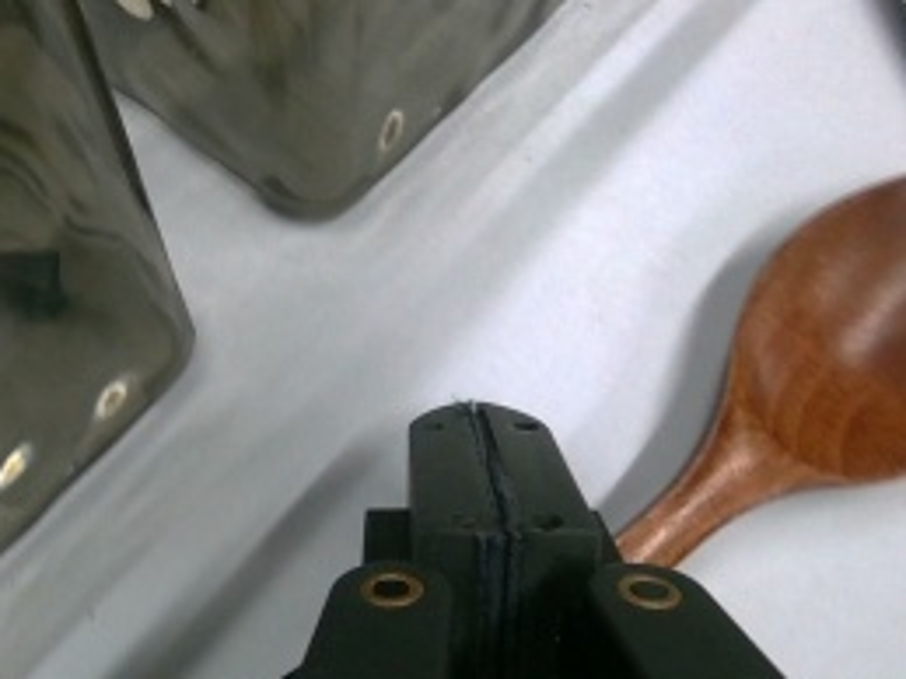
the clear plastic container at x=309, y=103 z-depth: 4 inches
